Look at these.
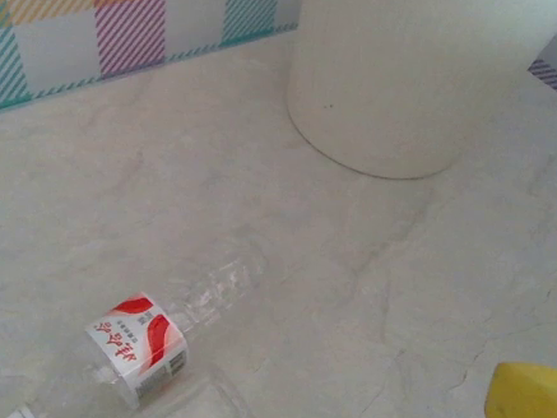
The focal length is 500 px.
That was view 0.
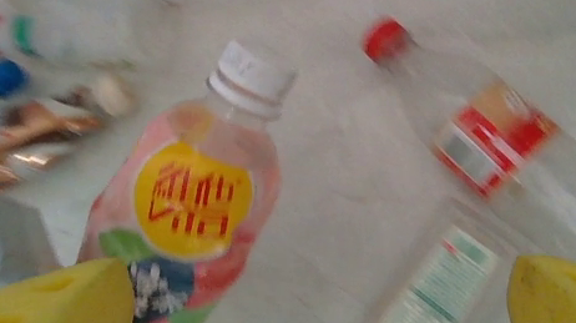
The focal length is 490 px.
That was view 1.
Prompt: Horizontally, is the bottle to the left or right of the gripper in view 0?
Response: Left

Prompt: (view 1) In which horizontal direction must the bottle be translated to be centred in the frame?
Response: Right

